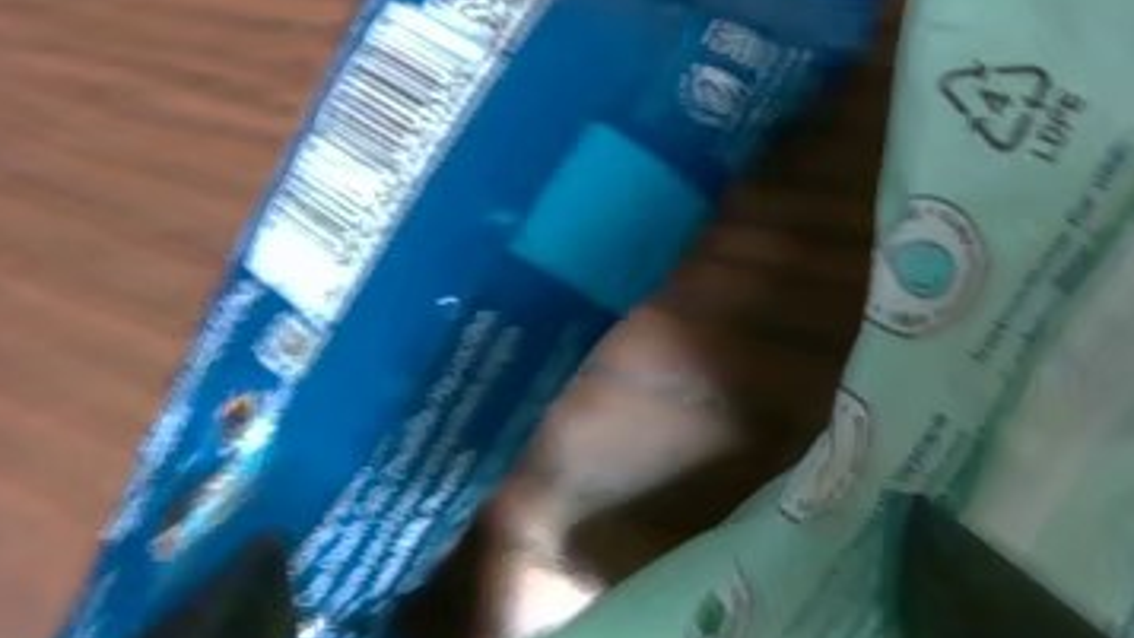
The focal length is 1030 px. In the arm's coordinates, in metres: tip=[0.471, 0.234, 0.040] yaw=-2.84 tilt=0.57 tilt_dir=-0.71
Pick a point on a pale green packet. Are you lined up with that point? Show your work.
Pale green packet: pixel (1091, 42)
Spot straight below the gripper: (678, 503)
Error right in the image ≈ 0.046 m
Error up in the image ≈ 0.052 m
Image right, in the arm's axes = (cos(yaw), sin(yaw)) = (cos(-2.84), sin(-2.84)) = (-0.955, -0.297)
Image up, in the arm's axes = (-sin(yaw), cos(yaw)) = (0.297, -0.955)
Move = error right × image right + error up × image up = 0.046 × (-0.955, -0.297) + 0.052 × (0.297, -0.955) = (-0.028, -0.063) m
Goal = tip + move = (0.471, 0.234) + (-0.028, -0.063) = (0.443, 0.171) m
Length of the move = √((-0.028)² + (-0.063)²) = 0.069 m
Lined up (within 0.02 m)? 0.069 ≥ 0.02, so no
